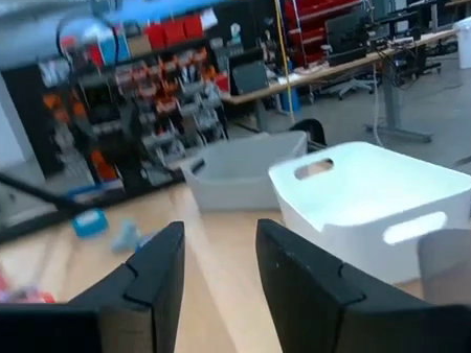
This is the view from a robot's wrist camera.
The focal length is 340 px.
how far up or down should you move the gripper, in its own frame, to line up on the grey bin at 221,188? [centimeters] 14.8 cm down
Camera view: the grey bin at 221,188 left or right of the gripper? Right
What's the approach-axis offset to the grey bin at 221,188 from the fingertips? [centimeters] 39.0 cm
